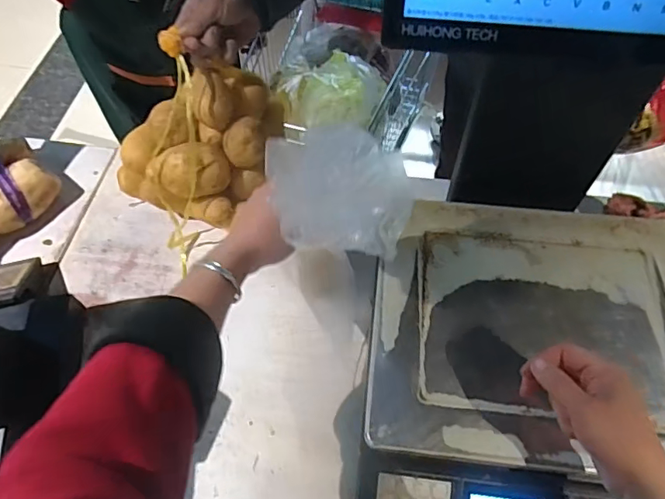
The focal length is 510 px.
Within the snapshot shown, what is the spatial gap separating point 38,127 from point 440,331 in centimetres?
190.2

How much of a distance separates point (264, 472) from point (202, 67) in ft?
1.693

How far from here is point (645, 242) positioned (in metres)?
0.580

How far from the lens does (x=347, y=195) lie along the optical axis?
0.422m

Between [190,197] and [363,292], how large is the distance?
0.283 m

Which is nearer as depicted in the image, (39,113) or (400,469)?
(400,469)

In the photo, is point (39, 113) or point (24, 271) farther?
point (39, 113)

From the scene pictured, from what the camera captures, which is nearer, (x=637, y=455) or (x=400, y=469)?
(x=637, y=455)

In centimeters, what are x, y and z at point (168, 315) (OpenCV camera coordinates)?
(-12.6, 5.0, 39.5)

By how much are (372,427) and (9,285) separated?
0.525m

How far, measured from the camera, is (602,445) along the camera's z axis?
39.2 centimetres

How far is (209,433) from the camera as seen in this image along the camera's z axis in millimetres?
648

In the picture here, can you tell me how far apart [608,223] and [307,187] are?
1.294 feet

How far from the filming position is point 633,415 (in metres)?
0.393

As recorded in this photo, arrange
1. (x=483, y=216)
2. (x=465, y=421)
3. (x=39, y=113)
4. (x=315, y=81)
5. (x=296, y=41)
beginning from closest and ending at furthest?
(x=465, y=421) < (x=483, y=216) < (x=315, y=81) < (x=296, y=41) < (x=39, y=113)

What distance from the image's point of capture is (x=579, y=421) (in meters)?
0.401

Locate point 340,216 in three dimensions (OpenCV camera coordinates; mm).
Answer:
(7, -28, 429)

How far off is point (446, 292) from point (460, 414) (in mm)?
127

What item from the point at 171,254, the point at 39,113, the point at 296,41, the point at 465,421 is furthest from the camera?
the point at 39,113

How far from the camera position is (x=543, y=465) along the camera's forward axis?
1.581 ft

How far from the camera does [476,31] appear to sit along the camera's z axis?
40.0cm

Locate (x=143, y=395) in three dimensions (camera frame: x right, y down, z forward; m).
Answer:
(-0.123, 0.094, 0.337)

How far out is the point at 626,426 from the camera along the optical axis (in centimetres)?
39.0
